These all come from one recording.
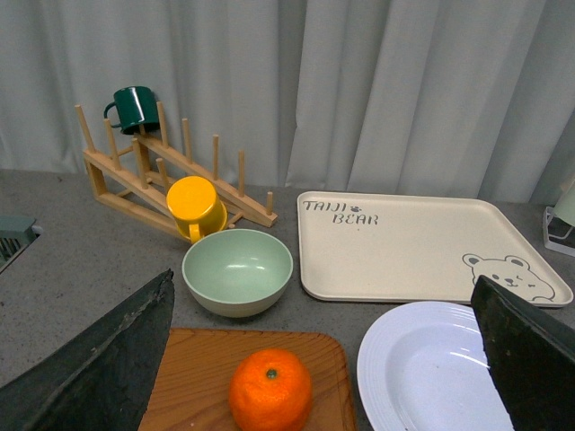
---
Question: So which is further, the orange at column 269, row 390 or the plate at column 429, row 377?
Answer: The plate

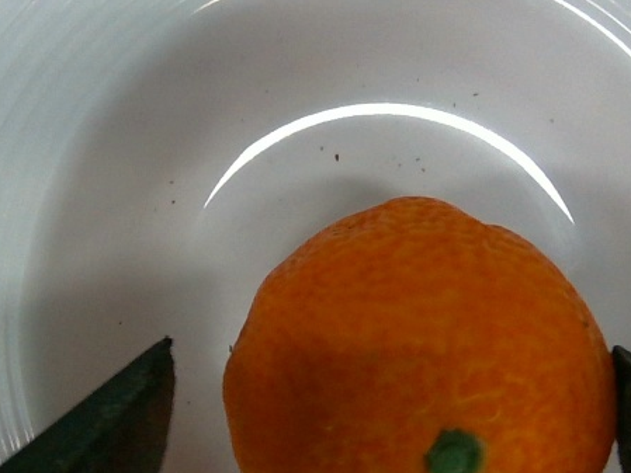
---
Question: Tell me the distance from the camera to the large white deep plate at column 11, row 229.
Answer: 12 cm

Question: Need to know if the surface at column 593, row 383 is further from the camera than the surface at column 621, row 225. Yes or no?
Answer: No

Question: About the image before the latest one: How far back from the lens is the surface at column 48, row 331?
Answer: 41 cm

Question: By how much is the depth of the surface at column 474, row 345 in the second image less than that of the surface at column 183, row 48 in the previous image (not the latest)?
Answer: 54 cm

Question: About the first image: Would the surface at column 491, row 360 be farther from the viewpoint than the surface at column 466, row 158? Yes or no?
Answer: No

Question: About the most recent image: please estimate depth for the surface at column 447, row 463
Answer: 7 cm

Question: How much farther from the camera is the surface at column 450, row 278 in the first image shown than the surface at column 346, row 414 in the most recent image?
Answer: 46 cm

